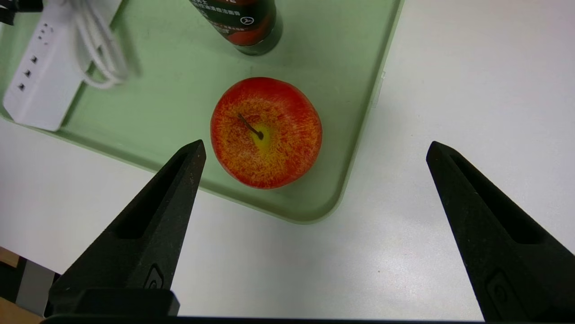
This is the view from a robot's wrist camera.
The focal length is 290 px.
To shove the green tray at <134, 120> toward the middle of the image, which side of it do you press on, left or right?
Left.
With columns numbered from the right edge, is the column shift that would bring the green tray at <134, 120> to the centre negative or positive?
Negative.
